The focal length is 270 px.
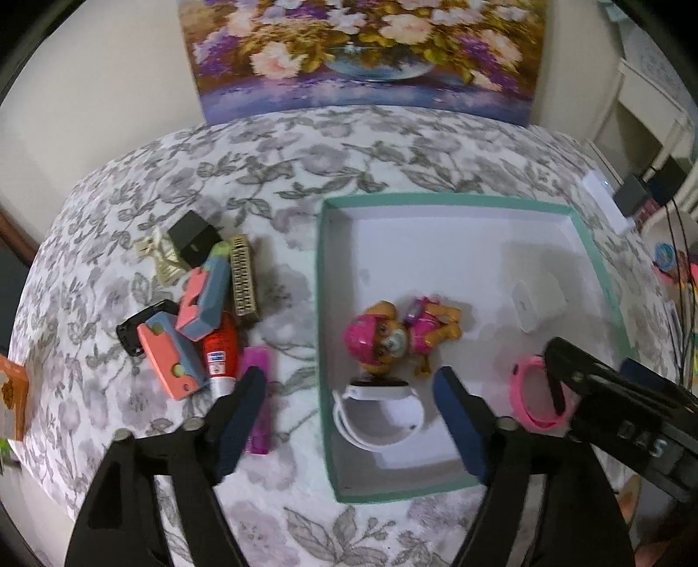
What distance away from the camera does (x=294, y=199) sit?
0.870 ft

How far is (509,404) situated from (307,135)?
1.263ft

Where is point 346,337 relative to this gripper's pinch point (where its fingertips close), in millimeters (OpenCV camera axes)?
(-1, -11, 38)

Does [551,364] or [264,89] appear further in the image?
[264,89]

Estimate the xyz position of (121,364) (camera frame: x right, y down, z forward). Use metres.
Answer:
(-0.232, 0.067, 0.195)

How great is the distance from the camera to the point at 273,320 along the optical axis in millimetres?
211

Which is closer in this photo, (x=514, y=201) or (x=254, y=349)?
(x=254, y=349)

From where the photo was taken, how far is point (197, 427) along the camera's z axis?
0.068 metres

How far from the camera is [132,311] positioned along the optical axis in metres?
0.219

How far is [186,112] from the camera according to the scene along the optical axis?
35.5cm

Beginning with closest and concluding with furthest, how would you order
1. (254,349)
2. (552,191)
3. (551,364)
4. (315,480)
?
(551,364), (315,480), (254,349), (552,191)

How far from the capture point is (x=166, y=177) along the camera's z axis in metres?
0.312

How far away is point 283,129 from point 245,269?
10.12 inches

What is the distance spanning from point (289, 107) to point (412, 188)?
0.915 feet

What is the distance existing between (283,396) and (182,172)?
0.352 m

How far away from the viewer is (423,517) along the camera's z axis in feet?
0.464

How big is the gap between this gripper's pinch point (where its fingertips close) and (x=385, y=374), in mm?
60

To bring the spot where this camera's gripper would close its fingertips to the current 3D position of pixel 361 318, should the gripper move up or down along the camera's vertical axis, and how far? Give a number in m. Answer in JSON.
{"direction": "up", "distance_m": 0.023}

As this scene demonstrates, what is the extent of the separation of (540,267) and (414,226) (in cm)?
13.8

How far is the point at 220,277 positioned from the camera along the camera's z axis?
0.194 meters

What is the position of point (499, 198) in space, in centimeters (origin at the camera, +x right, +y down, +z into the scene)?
(15.1, -10.1, 22.3)

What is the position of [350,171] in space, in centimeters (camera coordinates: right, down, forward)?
(0.3, -14.5, 27.9)

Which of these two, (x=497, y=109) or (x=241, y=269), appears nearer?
(x=241, y=269)

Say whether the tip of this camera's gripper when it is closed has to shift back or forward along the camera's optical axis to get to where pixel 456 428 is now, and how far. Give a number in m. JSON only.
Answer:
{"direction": "back", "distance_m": 0.048}

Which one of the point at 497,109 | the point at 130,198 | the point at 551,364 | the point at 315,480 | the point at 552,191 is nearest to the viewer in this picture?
the point at 551,364

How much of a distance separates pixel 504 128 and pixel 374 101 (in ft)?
0.760

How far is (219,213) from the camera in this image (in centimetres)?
26.5
